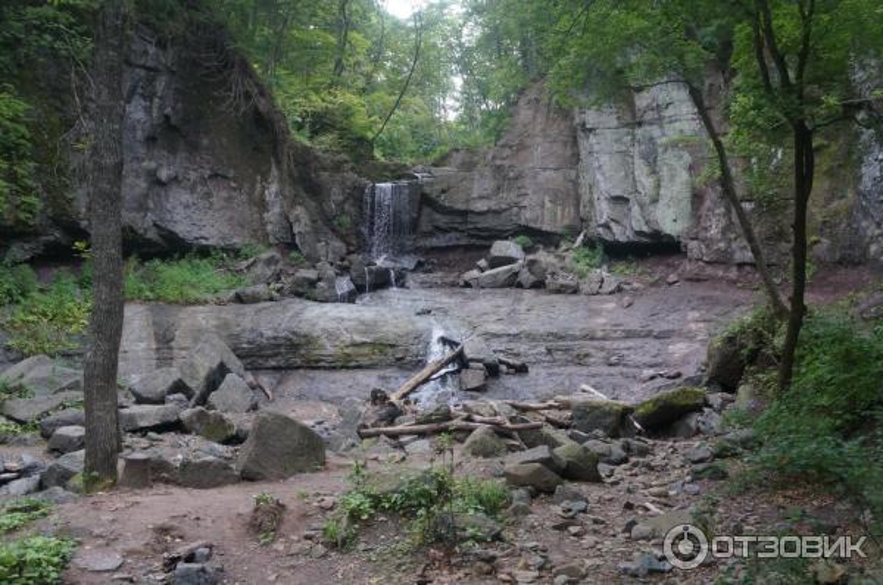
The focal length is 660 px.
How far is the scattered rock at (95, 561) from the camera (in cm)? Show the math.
Endpoints: (72, 560), (123, 560)
Actual size ≈ 39.3 cm
Size in pixels = 123 - 72 = 51 px
Distance = focal length · actual size / size in pixels = 660 · 39.3 / 51 = 508.6 cm
